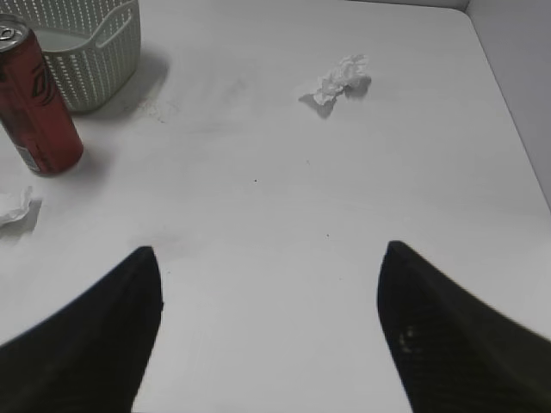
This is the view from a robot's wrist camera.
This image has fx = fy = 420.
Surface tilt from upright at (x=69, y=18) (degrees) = 14
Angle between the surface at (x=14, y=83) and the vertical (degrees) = 1
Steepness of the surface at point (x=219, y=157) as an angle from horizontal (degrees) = 0
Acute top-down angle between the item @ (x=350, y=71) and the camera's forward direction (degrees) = 50
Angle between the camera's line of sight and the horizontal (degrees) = 55
